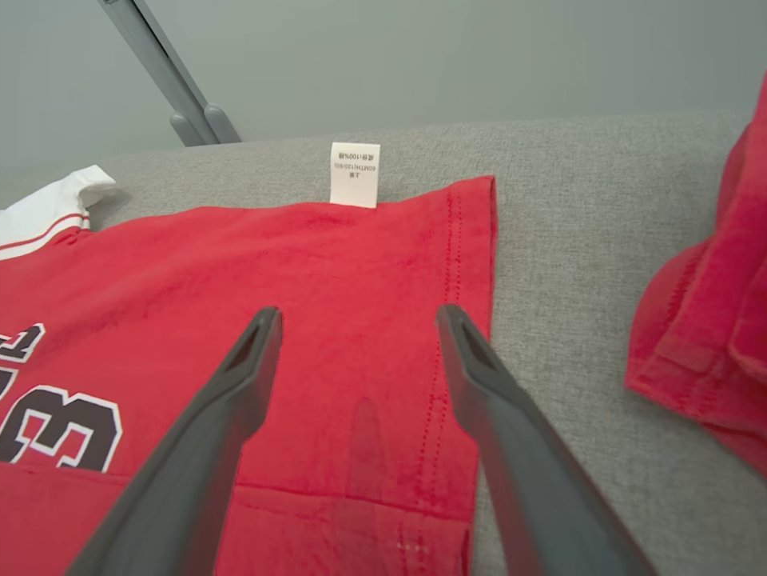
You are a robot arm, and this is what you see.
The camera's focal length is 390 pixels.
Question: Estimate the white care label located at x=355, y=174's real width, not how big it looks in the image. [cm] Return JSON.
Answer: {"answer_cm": 2.3}

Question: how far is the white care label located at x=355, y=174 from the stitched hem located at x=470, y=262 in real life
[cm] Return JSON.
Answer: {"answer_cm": 7.3}

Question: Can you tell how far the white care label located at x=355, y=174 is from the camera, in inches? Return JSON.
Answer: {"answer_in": 7.6}

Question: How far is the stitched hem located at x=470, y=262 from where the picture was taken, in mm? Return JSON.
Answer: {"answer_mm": 157}

